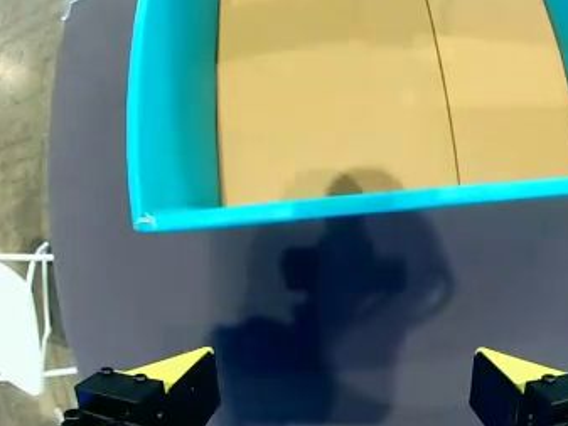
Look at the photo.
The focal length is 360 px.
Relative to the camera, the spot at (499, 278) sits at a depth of 0.280 m.
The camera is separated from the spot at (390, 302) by 0.298 m.
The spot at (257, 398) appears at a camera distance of 0.320 m.
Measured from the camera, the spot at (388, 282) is 0.298 m away.
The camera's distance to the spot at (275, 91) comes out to 0.314 m.
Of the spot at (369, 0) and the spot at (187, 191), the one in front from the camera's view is the spot at (187, 191).
